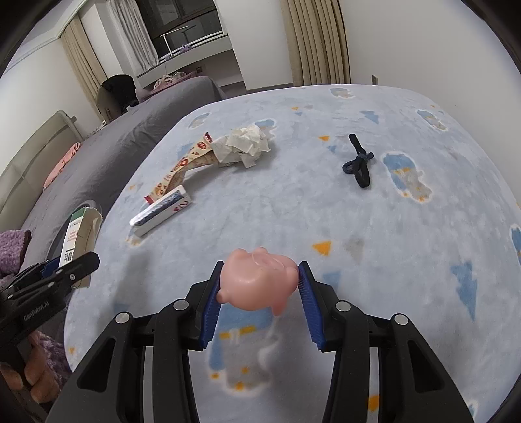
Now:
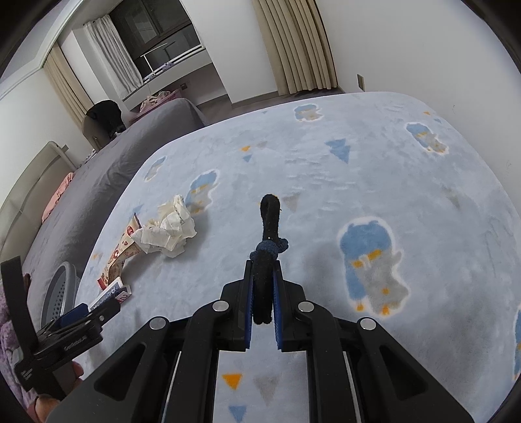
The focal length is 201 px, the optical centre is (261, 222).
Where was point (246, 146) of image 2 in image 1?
[295, 107]
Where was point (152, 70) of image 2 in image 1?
[170, 51]
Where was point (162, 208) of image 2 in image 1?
[236, 130]
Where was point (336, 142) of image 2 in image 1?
[367, 112]
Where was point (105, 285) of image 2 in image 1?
[157, 197]
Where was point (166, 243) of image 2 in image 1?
[248, 149]
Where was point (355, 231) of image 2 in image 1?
[391, 157]
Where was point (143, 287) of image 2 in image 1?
[209, 194]
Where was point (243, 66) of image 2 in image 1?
[263, 55]
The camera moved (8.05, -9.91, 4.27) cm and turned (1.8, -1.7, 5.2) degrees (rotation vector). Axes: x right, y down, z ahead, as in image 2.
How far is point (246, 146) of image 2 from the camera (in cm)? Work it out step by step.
Match in image 1: (295, 107)
Lens distortion: too large to triangulate
Depth by eye ≈ 30.8 cm
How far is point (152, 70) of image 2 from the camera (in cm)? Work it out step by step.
Match in image 1: (170, 51)
Lens distortion: too large to triangulate
Depth by eye ≈ 186.1 cm
